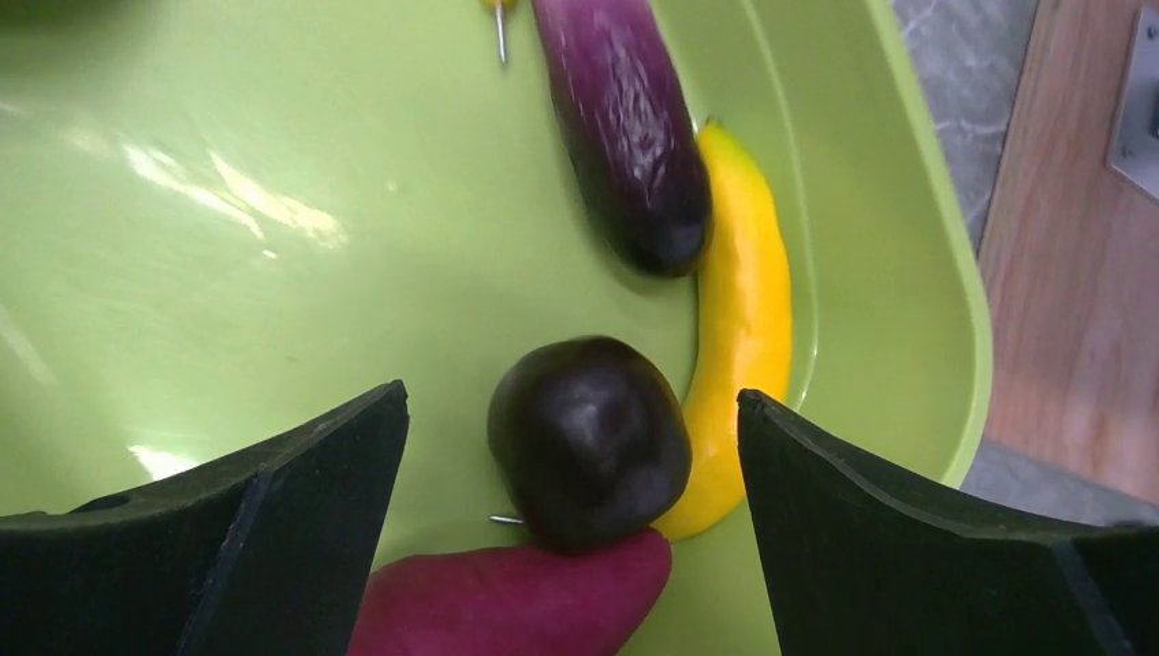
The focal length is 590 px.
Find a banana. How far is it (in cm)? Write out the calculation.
Pixel: (742, 279)
Edges: (713, 524), (754, 160)
Apparent size = √((754 - 713)² + (524 - 160)²) = 366 px
True size ≈ 13.4 cm
Depth = focal length · true size / apparent size = 590 · 13.4 / 366 = 21.6 cm
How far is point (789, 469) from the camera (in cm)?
10.9
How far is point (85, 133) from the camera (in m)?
0.166
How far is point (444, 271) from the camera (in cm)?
20.5
